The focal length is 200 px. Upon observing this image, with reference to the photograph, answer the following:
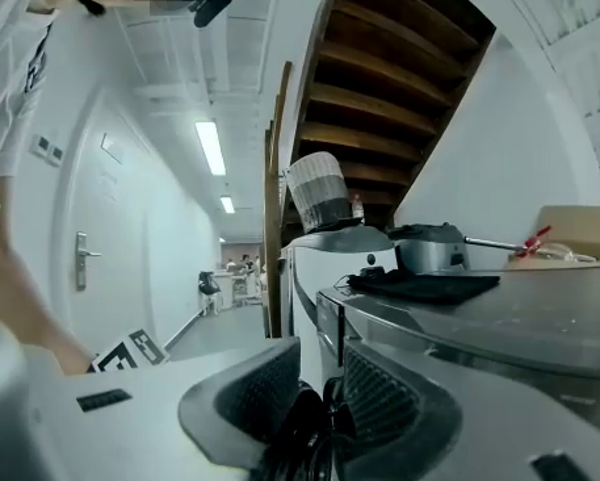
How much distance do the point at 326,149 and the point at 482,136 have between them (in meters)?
1.25

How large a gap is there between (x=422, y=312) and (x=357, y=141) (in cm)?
145.4

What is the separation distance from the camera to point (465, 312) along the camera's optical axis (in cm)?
20.7

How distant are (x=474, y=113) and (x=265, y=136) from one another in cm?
195.8

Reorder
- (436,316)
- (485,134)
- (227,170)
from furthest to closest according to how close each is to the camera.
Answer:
(227,170) → (485,134) → (436,316)

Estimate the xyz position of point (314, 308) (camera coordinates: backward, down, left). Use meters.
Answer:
(-0.877, 0.309, -0.063)

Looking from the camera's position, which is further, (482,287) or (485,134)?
(485,134)

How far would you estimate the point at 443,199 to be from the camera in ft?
4.82

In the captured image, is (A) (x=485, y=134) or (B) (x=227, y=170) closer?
(A) (x=485, y=134)

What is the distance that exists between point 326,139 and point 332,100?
277mm

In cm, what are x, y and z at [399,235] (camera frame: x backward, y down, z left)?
(-130.6, -3.2, -71.0)

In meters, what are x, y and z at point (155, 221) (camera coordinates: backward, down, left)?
(-1.931, -0.201, 1.565)

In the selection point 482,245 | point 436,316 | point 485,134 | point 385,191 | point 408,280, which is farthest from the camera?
point 385,191

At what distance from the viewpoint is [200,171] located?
120.44 inches

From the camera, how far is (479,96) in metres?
0.97

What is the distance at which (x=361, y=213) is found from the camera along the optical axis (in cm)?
111.8

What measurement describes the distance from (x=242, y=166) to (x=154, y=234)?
1.72m

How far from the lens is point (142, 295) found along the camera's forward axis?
1.56 metres

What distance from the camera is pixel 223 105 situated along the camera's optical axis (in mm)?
1781

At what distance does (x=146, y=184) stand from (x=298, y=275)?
1.81m

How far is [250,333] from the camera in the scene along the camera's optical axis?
2.57m

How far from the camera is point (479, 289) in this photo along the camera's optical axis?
28.0cm

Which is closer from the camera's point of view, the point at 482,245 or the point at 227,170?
the point at 482,245
